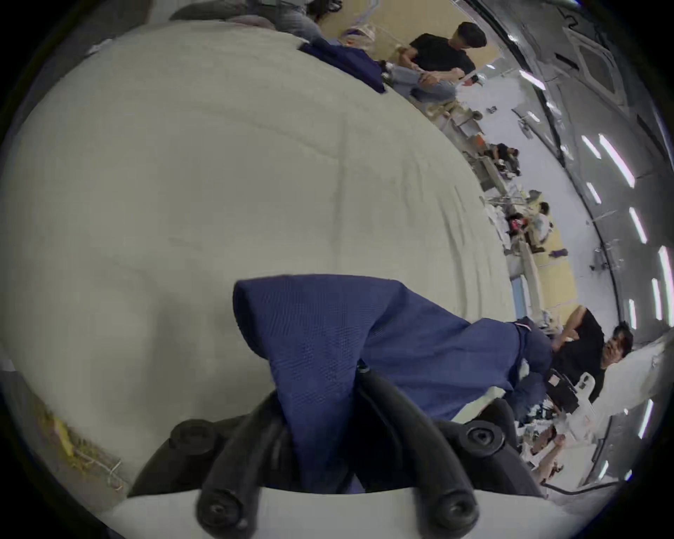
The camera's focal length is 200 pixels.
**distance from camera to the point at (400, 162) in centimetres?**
37.5

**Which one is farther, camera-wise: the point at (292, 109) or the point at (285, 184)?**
point at (292, 109)

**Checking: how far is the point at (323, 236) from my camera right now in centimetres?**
22.0

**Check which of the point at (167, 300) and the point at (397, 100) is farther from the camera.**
point at (397, 100)

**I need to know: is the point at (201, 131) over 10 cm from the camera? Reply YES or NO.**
YES

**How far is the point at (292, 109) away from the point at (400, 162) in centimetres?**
24.6

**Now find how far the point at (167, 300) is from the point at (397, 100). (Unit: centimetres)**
98.8

